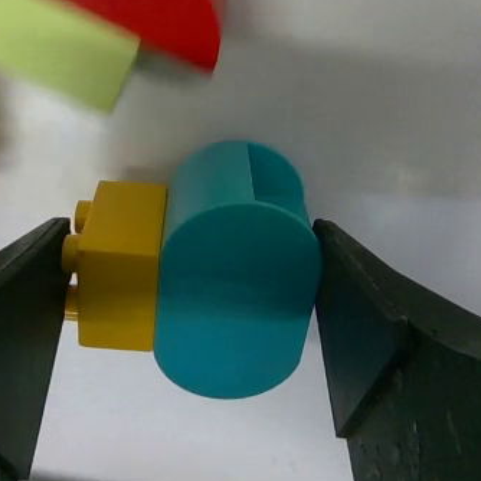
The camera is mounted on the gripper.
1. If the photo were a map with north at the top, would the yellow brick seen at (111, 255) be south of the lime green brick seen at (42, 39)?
Yes.
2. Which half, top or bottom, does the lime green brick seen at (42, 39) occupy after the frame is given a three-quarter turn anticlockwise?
Top.
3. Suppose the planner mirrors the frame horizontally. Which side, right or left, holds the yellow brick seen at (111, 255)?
Right.
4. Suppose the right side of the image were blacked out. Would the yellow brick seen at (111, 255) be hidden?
No.
